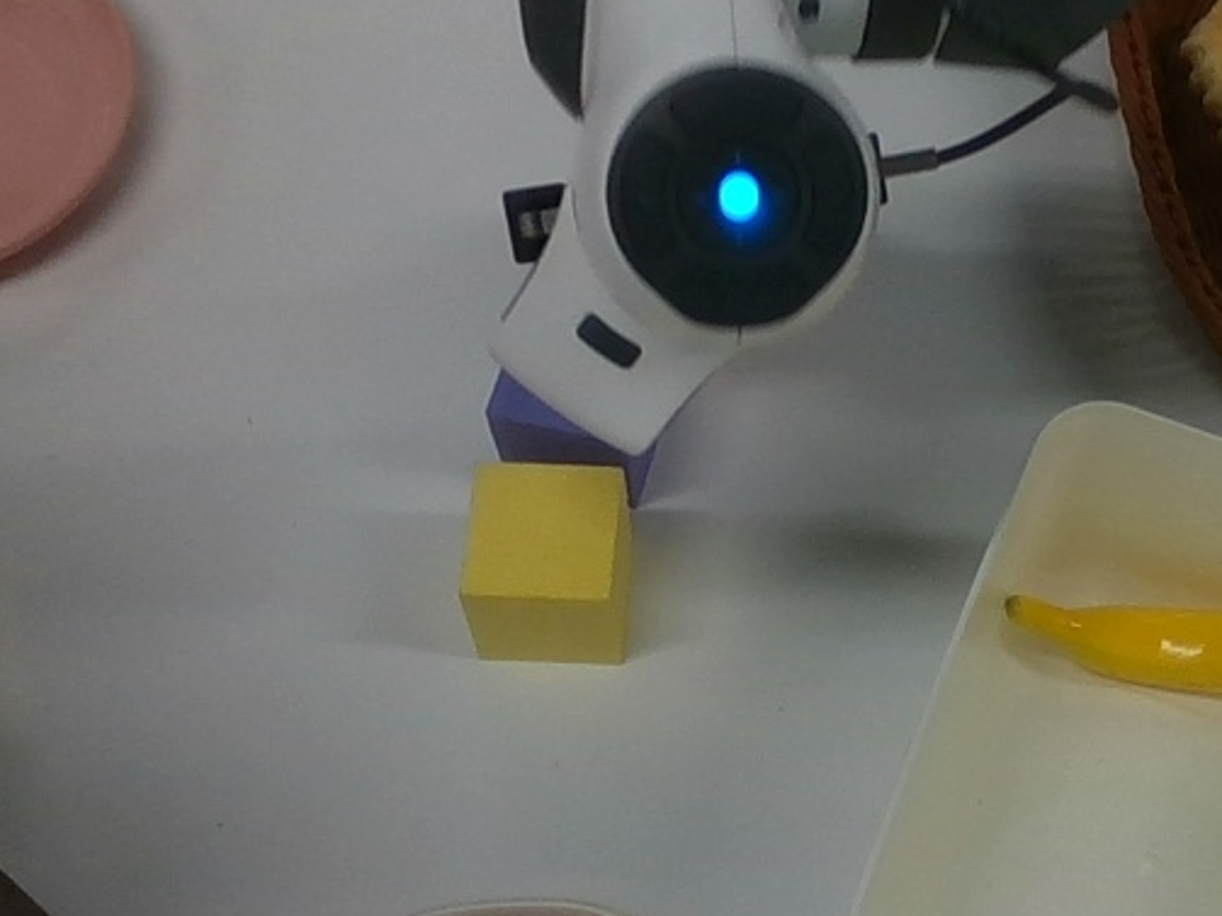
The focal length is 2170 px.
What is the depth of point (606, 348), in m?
0.712
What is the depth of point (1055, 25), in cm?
61.5
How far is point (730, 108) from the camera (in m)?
0.558
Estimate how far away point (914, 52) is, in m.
0.632
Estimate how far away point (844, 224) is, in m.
0.575
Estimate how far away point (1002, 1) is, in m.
0.608
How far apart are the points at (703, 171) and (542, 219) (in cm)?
25.6
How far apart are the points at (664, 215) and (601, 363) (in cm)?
15.5
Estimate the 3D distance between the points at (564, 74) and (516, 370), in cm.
13.8
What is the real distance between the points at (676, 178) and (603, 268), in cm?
3.7
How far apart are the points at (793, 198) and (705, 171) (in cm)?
2.4
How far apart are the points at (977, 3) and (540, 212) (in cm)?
25.0
